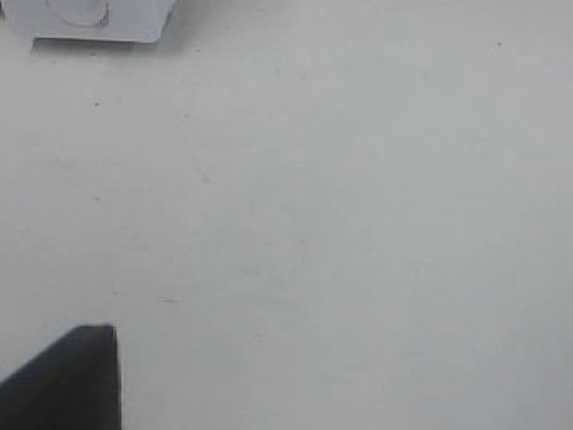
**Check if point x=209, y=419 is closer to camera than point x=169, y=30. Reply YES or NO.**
YES

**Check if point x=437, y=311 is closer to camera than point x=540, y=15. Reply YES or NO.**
YES

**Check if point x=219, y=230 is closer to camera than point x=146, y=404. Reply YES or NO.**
NO

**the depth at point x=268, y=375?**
398 millimetres

